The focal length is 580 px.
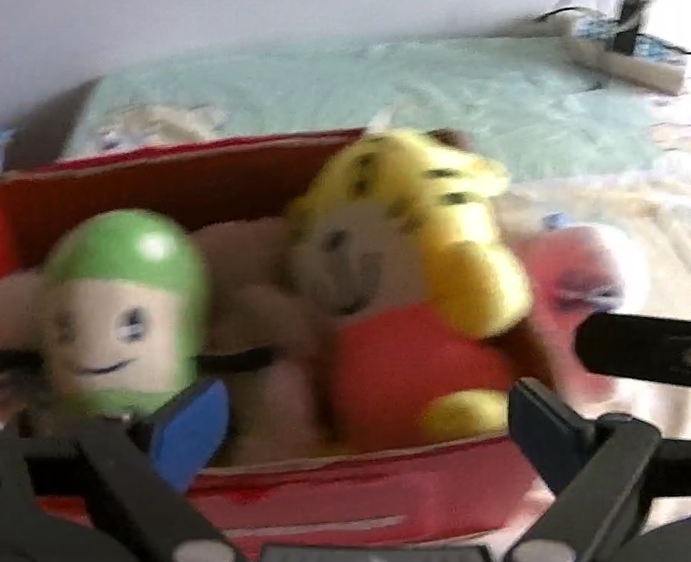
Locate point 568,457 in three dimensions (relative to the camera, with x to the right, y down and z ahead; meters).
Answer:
(0.043, 0.035, 0.102)

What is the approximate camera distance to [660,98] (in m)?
0.594

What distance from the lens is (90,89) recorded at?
0.659 metres

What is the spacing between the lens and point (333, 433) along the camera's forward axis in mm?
255

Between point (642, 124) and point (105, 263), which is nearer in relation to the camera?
point (105, 263)

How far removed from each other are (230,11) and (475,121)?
12.53 inches

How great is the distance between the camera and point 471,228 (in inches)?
9.32

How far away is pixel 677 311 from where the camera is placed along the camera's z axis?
0.390m

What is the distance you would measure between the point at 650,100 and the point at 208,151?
0.535m

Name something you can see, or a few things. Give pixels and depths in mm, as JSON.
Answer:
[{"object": "brownish plush", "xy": [256, 274], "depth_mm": 290}, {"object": "red box", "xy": [334, 496], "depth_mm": 218}]

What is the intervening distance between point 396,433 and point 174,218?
19.6 cm

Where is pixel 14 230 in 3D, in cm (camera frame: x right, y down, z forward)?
(-21.8, -3.0, 33.4)

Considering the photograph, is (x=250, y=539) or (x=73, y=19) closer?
(x=250, y=539)

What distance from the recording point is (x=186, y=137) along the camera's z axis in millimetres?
545

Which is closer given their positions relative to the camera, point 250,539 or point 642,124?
point 250,539

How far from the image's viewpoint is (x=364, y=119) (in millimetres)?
563

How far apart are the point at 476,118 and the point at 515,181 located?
106 millimetres

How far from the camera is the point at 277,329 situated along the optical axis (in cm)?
26.4
